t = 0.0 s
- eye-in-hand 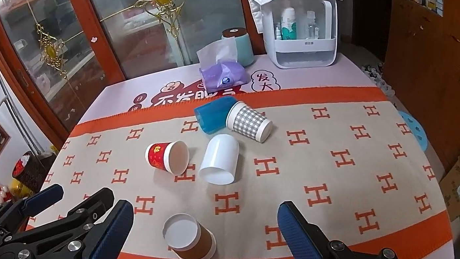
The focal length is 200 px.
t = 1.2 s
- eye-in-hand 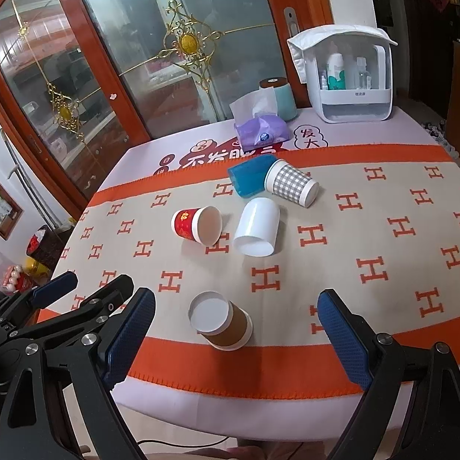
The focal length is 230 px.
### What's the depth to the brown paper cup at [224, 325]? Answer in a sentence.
I'd estimate 25.2 centimeters.

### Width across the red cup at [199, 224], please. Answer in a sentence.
I'd say 6.4 centimeters.

